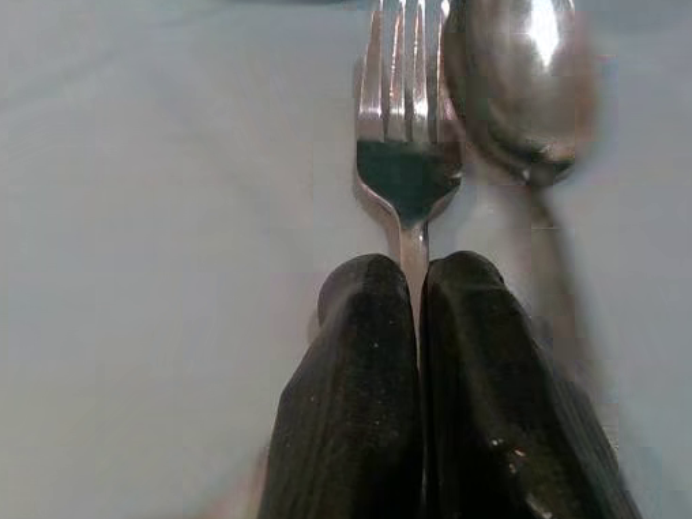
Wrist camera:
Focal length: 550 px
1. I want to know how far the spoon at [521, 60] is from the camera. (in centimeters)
12.2 cm.
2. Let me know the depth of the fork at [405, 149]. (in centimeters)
12.4 cm.
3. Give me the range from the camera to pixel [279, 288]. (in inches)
4.1 in.
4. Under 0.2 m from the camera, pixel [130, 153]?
Yes.
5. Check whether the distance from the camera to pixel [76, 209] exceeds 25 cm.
No.
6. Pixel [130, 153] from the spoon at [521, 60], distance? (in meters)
0.091 m.
